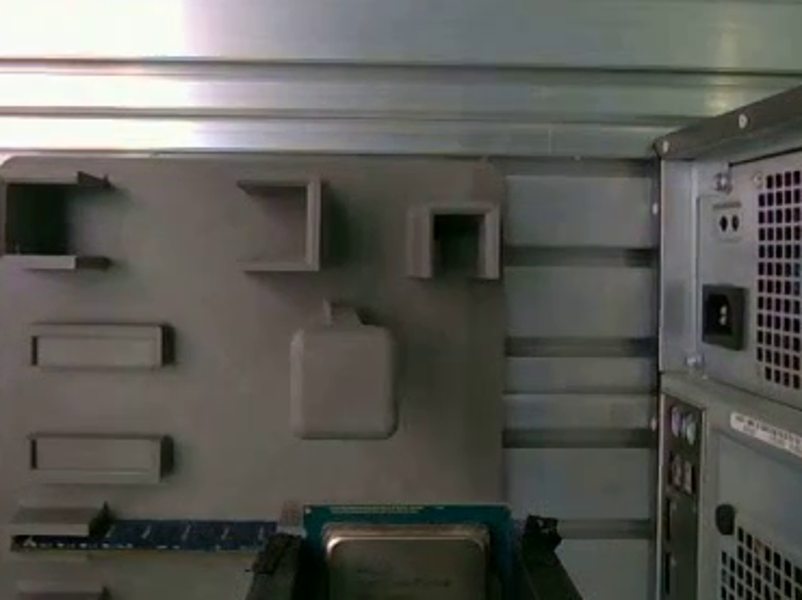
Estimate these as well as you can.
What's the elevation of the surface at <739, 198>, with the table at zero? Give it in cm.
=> 5.1 cm
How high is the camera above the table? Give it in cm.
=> 37.7 cm
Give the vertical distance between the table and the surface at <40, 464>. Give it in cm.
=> 1.5 cm
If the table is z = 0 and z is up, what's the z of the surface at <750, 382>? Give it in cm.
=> 6.2 cm
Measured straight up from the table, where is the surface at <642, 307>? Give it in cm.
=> 0.0 cm
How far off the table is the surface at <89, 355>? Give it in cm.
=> 1.6 cm
